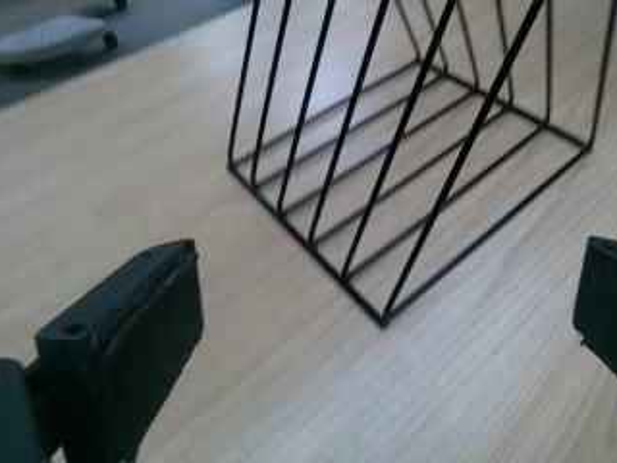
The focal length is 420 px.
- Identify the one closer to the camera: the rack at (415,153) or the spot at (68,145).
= rack at (415,153)
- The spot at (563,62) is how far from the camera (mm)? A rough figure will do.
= 329
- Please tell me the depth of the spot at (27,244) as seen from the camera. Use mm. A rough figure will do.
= 281
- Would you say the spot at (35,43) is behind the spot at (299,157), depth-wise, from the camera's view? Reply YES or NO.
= YES
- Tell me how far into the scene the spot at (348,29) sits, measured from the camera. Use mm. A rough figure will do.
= 403
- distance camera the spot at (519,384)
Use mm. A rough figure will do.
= 186
